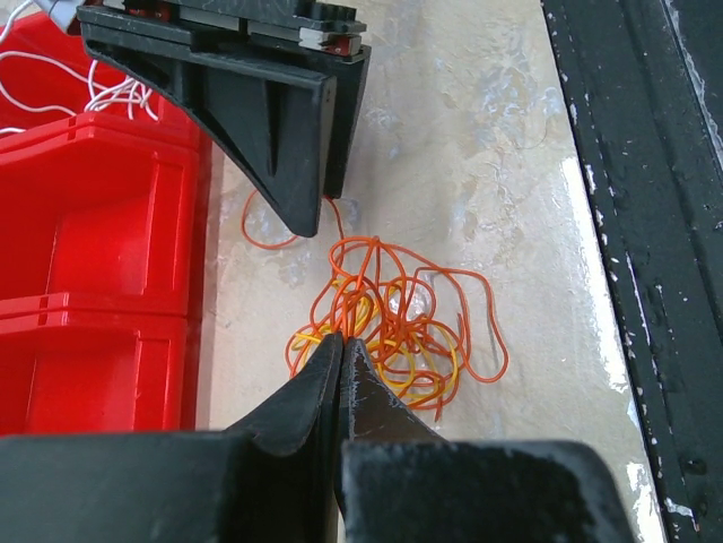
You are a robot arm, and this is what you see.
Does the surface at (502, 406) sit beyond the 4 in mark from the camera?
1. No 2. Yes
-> 2
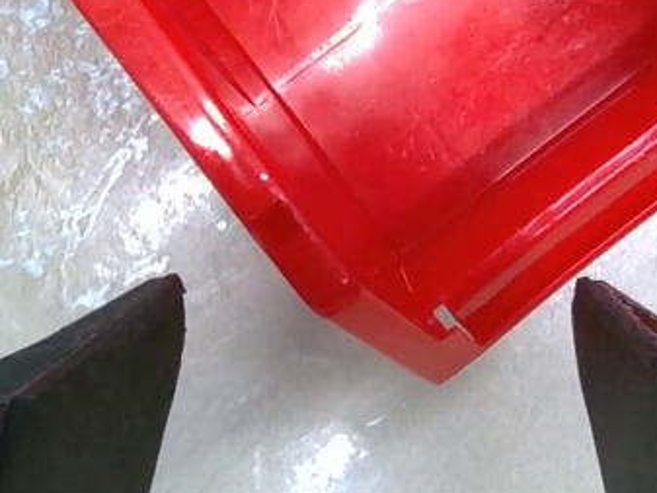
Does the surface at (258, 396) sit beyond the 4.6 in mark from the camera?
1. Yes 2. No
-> 1
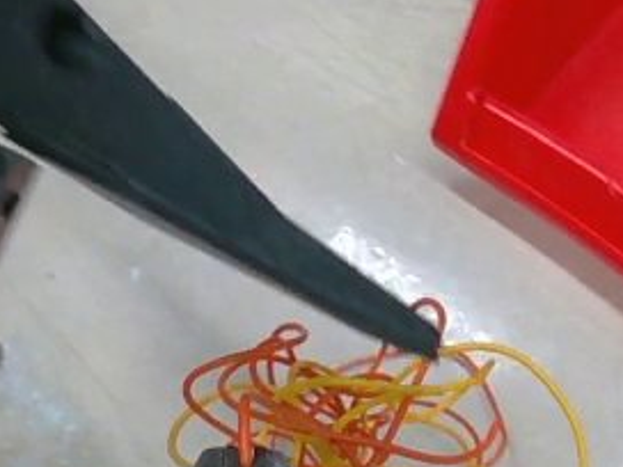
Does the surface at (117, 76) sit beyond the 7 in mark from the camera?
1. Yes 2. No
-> 2
